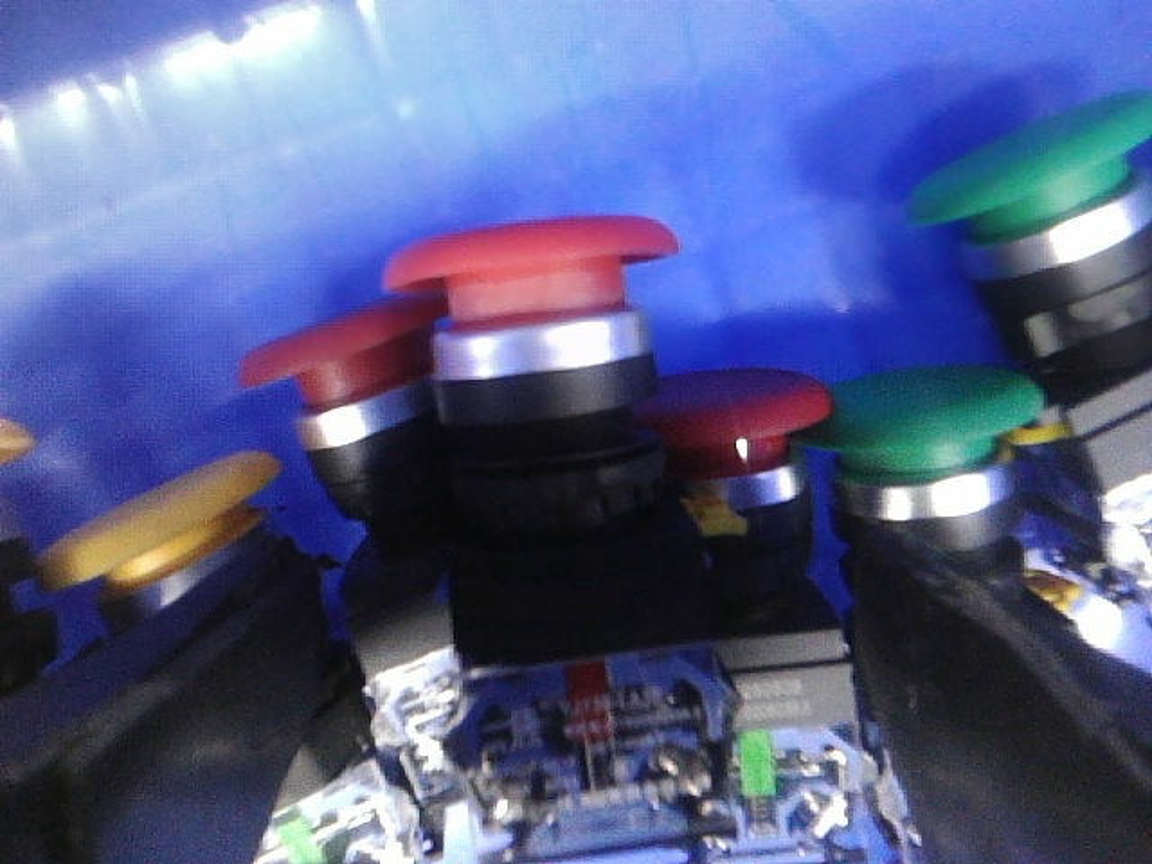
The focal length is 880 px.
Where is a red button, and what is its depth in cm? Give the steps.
Pixel: (350, 359)
Opposite edges: (335, 319), (364, 397)
Size in pixels = sqrt((364 - 335)^2 + (397 - 319)^2) = 83 px
Actual size ≈ 1.2 cm
Depth = focal length * actual size / size in pixels = 880 * 1.2 / 83 = 12.7 cm
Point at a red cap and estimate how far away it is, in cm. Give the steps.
Pixel: (549, 265)
Opposite edges: (386, 282), (667, 255)
Size in pixels = sqrt((667 - 386)^2 + (282 - 255)^2) = 282 px
Actual size ≈ 3.5 cm
Depth = focal length * actual size / size in pixels = 880 * 3.5 / 282 = 10.9 cm
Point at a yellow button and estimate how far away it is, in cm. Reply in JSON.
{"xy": [189, 517], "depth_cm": 12.3}
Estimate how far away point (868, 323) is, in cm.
15.4
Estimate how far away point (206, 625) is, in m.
0.085
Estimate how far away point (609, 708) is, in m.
0.104
